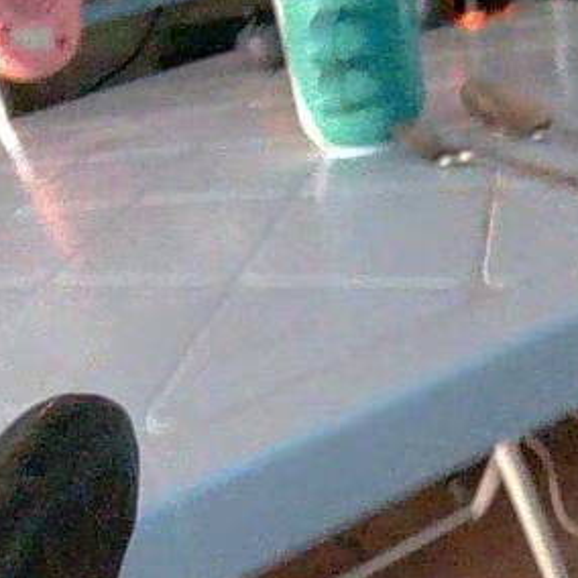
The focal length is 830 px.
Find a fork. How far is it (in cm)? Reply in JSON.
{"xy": [513, 163], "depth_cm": 42.1}
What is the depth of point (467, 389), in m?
0.282
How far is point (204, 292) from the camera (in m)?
0.367
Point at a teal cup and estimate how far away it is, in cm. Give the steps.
Position in the image: (355, 51)
Endpoints: (288, 69), (419, 51)
Size in the image = sqrt((419 - 288)^2 + (69 - 51)^2) = 132 px
True size: about 7.6 cm
Depth = focal length * true size / size in the image = 830 * 7.6 / 132 = 47.8 cm
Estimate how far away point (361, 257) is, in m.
0.364
